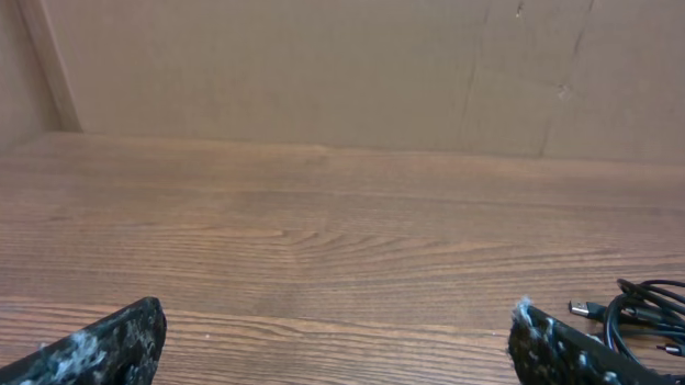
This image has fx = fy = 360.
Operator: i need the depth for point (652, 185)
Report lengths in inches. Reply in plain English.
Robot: The distance from the camera to point (652, 185) is 20.9 in.
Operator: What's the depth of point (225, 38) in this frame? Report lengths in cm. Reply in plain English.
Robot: Point (225, 38) sits 54.7 cm from the camera.
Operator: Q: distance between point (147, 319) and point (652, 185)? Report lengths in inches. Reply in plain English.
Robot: Taking depth into account, point (147, 319) and point (652, 185) are 26.9 in apart.
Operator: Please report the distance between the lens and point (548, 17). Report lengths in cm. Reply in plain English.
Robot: Relative to the camera, point (548, 17) sits at a depth of 51.3 cm.
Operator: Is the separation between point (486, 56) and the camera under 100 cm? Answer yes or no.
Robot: Yes.
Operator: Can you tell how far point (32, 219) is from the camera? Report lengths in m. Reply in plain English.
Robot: Measured from the camera, point (32, 219) is 0.408 m away.
